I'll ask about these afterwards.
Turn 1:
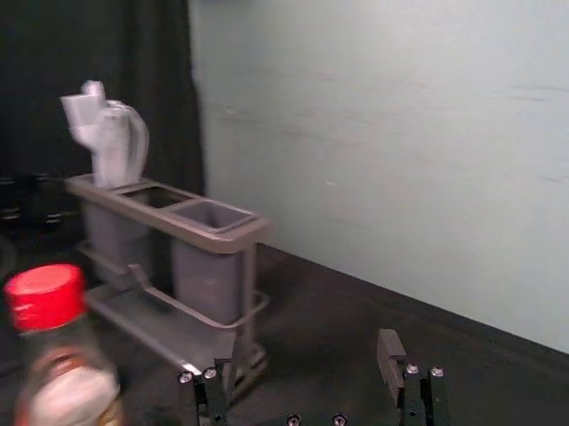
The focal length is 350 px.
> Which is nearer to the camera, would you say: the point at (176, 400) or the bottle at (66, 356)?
the bottle at (66, 356)
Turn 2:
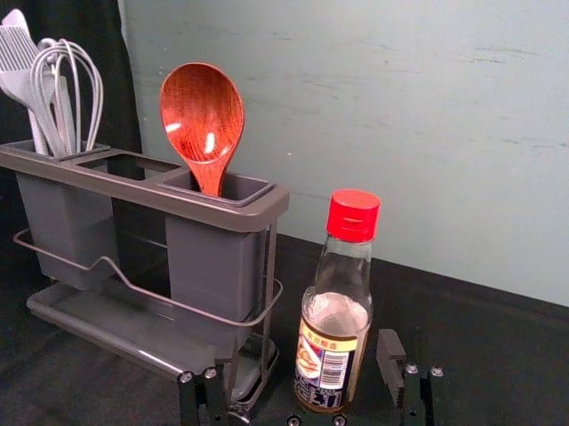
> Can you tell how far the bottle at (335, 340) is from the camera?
0.222 meters
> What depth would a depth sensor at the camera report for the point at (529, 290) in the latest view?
0.697 meters
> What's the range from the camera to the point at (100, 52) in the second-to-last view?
0.829 meters
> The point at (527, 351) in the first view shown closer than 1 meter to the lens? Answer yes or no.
yes
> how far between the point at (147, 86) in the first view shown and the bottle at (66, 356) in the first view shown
0.880 meters
